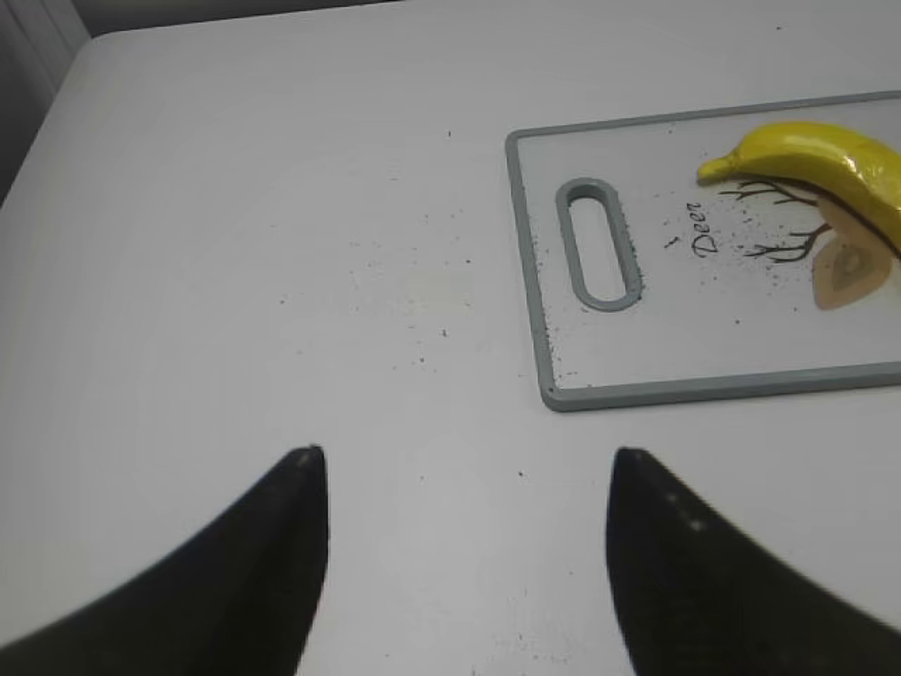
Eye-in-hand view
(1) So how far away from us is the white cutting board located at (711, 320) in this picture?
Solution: roughly 38.9 cm
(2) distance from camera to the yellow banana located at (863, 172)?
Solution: roughly 40.9 cm
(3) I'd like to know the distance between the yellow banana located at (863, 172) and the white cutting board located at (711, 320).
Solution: roughly 13.0 cm
